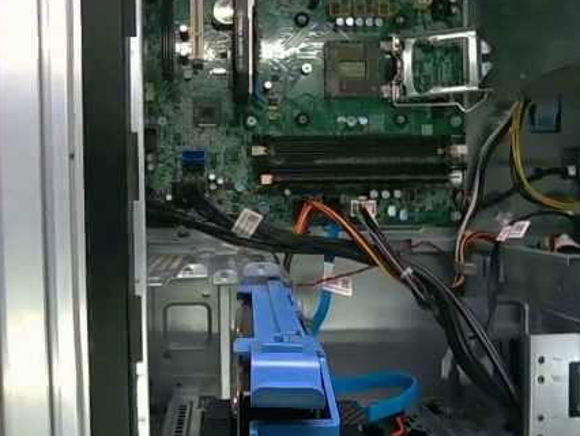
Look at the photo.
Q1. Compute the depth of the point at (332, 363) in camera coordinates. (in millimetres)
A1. 439 millimetres

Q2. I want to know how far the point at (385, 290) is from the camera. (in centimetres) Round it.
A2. 44 centimetres

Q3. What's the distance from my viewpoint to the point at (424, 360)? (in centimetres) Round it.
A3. 45 centimetres

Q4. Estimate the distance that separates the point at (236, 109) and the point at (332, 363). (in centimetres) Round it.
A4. 21 centimetres

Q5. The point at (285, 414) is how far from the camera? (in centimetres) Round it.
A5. 13 centimetres

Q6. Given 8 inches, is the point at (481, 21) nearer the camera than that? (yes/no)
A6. no

